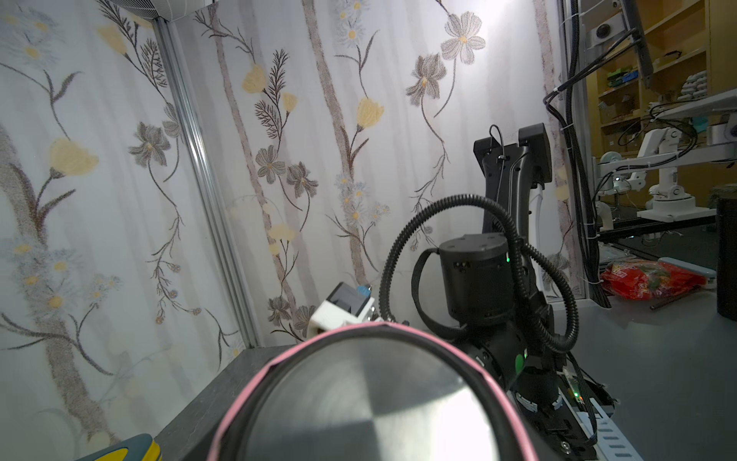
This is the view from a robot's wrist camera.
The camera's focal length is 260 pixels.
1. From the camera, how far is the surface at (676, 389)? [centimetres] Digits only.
41.3
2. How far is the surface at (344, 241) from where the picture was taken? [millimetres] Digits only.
778
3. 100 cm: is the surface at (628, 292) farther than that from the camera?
no
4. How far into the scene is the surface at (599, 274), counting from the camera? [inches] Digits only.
26.6
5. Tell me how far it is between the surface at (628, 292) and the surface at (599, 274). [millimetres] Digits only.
68
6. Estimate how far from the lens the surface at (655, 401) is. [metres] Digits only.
0.402
